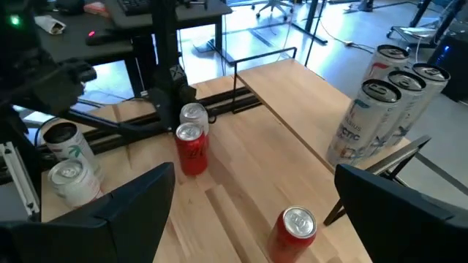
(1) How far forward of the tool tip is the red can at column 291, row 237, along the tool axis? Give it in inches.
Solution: Roughly 7.3 in.
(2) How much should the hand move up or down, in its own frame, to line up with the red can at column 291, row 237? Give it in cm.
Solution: The TCP, moving up or down in the end effector's frame to center on the red can at column 291, row 237, needs to go 22.5 cm down.
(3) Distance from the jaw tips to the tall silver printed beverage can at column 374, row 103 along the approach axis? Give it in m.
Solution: 0.215 m or so.
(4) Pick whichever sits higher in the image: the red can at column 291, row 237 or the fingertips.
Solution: In the image, the fingertips appear higher than the red can at column 291, row 237.
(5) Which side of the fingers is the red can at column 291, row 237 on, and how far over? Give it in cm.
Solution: Close to 7.0 cm to the right.
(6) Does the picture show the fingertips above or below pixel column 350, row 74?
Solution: In the picture, the fingertips are below pixel column 350, row 74.
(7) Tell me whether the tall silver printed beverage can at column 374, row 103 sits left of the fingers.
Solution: No.
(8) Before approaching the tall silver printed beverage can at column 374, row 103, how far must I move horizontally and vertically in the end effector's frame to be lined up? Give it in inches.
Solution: It's 6.8 in to the right and 0.8 in down.
